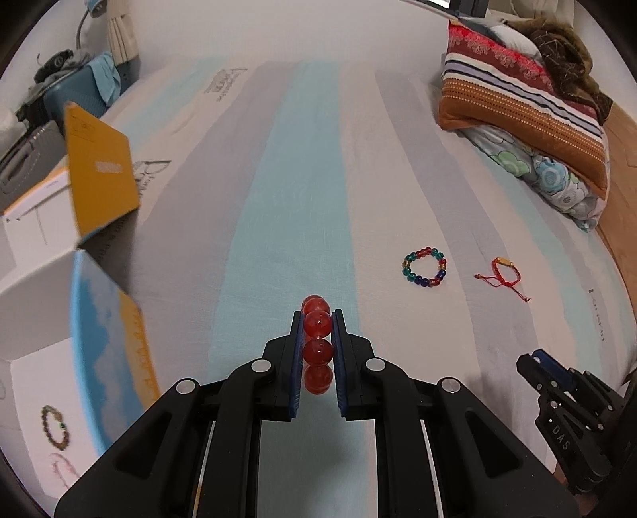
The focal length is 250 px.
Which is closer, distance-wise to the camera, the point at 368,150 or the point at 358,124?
the point at 368,150

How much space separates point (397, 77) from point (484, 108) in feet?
1.42

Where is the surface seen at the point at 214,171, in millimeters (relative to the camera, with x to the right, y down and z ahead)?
(-169, -151, 363)

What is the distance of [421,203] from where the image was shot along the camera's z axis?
1.232ft

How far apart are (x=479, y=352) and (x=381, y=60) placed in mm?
1062

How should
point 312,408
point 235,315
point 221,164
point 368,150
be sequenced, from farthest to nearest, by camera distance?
point 368,150
point 221,164
point 235,315
point 312,408

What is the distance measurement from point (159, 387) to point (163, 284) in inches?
4.56

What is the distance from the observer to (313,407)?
193 mm

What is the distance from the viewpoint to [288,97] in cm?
56.7

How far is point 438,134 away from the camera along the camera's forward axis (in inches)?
22.94

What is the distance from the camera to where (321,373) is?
0.11 meters

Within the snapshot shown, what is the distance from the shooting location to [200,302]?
23.5 cm

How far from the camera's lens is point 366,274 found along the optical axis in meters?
0.28

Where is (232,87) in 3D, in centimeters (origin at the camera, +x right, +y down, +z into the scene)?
(-26.2, -54.8, 59.0)

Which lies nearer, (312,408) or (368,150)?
(312,408)

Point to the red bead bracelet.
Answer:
[317, 347]

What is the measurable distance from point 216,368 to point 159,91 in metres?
0.90

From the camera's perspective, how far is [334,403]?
196 millimetres
